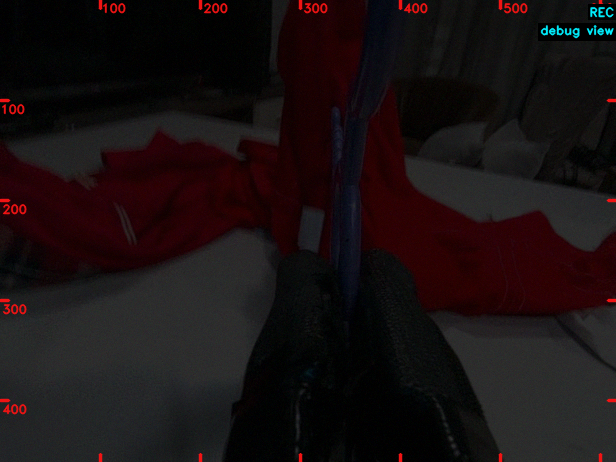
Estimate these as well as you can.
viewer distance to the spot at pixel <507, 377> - 23.9 cm
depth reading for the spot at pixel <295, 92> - 27.7 cm
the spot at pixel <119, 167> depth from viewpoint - 40.6 cm
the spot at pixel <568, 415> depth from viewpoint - 21.8 cm
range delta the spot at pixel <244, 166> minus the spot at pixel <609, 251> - 10.4 cm
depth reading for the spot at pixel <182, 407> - 20.5 cm
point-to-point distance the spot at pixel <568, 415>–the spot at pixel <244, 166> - 35.3 cm
